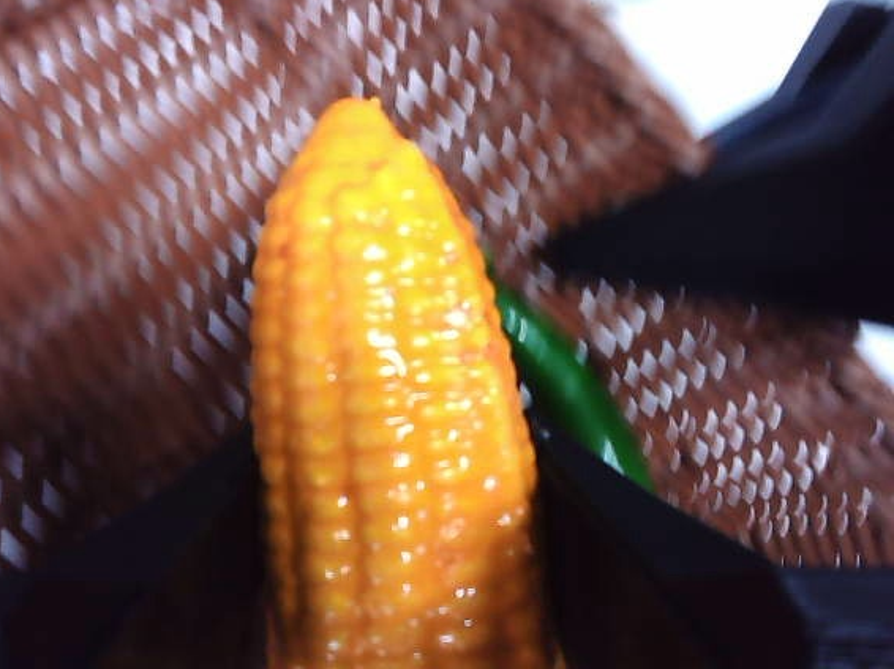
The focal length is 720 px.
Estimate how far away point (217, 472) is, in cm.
10.4
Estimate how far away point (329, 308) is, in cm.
10.2
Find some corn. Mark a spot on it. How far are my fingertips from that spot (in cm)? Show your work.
Where the fingertips would meet: at (400, 436), depth ≈ 13.3 cm
Corn: at (389, 417), depth ≈ 9.9 cm
Ahead = object depth − fingertip depth = 9.9 − 13.3 = -3.4 cm
Right of the fingertips ≈ -0.1 cm
Down from the fingertips ≈ -1.0 cm
Straight-line distance = √(ahead² + right² + down²) = √((-3.4)² + (-0.1)² + (-1.0)²) = 3.5 cm
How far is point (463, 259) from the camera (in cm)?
11.2
